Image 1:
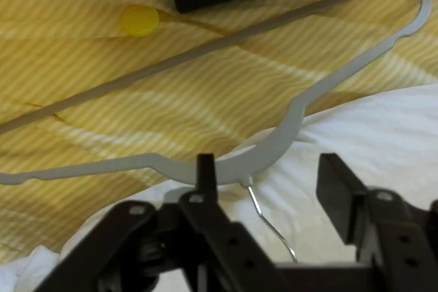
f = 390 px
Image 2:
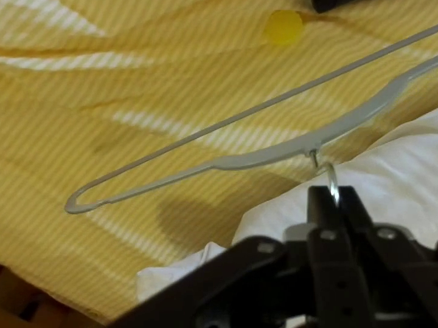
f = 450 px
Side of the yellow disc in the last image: right.
